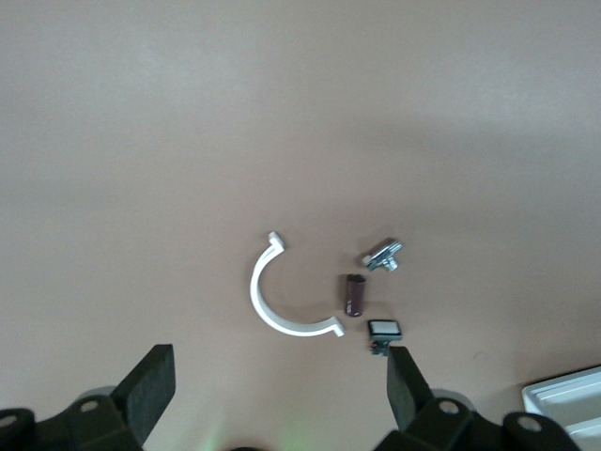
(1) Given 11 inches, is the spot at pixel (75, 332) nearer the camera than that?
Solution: no
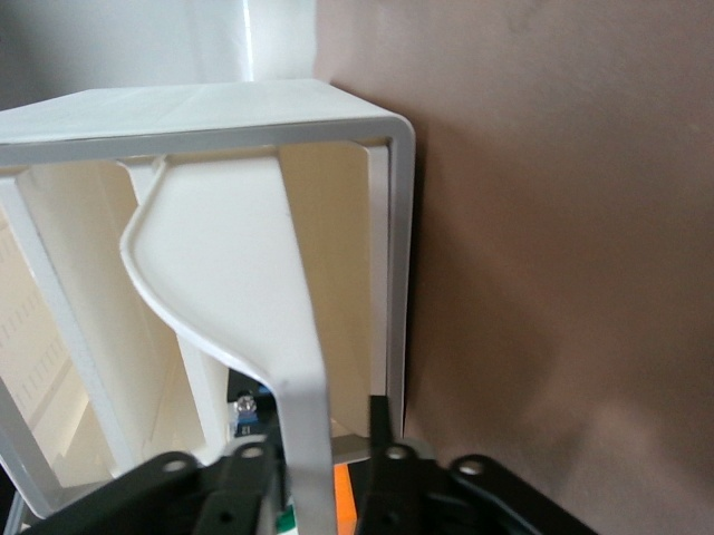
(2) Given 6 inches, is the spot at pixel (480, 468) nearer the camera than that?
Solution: yes
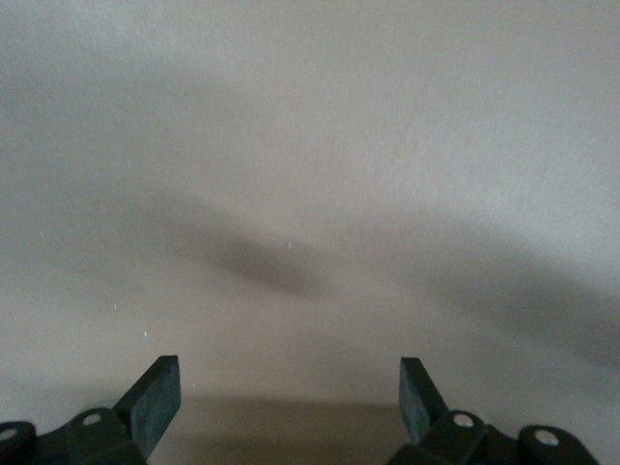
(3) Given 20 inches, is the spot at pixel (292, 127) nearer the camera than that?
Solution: yes
